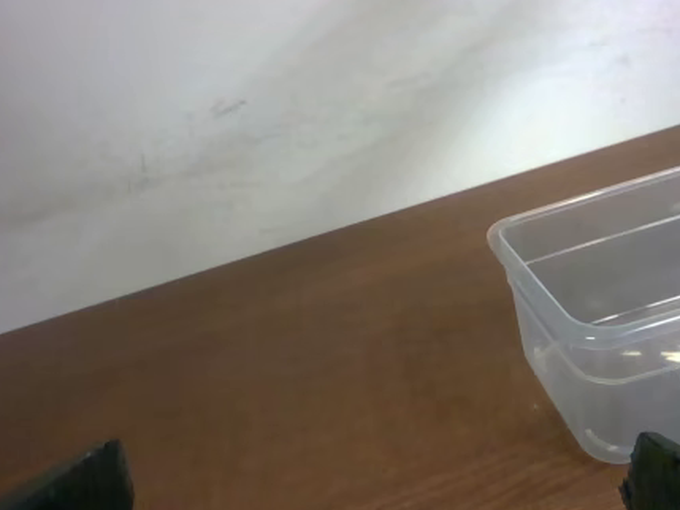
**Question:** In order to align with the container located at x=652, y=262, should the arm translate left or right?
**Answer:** right

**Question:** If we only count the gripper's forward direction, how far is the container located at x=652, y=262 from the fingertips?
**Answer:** ~248 millimetres

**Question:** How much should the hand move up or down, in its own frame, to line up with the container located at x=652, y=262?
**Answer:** 69 millimetres down

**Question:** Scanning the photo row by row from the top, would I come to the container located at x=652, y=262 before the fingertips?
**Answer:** yes

